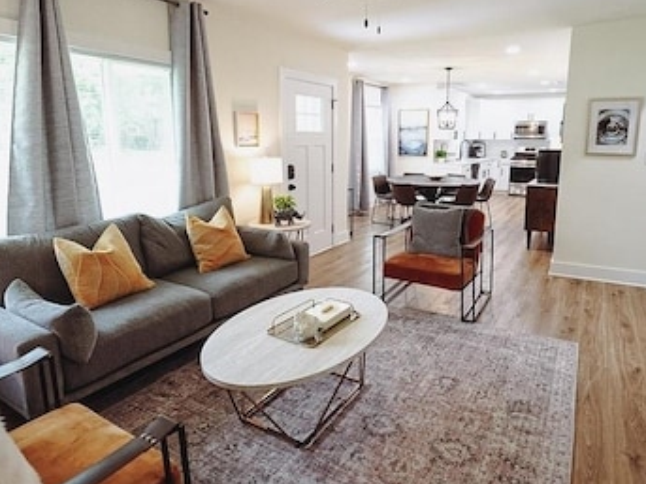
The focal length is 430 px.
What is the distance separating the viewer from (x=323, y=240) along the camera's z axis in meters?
5.34

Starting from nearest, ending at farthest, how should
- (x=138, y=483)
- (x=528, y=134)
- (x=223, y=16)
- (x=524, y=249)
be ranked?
(x=138, y=483), (x=223, y=16), (x=524, y=249), (x=528, y=134)

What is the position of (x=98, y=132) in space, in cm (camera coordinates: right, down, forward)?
(-159, -81, 322)

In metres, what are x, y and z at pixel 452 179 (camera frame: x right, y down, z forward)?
(2.16, -1.04, 6.76)

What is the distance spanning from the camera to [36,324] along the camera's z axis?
2085 millimetres

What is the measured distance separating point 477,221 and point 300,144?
2.33 meters

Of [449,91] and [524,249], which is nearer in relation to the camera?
[524,249]

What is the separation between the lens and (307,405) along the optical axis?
2.33m

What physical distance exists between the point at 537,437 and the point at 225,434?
149 cm

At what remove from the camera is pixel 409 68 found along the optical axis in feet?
21.4

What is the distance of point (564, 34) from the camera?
4041 mm

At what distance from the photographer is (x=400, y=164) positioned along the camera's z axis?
9.01m

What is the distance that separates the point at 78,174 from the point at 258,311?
1564 mm

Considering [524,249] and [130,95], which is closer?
[130,95]

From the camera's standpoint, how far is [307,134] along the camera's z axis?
191 inches

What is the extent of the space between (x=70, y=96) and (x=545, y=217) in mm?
4966

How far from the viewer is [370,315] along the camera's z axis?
2239 millimetres

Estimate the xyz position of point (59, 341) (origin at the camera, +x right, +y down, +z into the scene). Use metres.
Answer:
(-1.15, 0.43, 2.06)

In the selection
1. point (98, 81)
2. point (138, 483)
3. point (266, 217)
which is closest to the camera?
point (138, 483)

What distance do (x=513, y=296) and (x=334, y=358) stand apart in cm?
250

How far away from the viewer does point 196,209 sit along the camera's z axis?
3.49 meters

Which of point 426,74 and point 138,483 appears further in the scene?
point 426,74

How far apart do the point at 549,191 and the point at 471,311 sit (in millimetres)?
2550
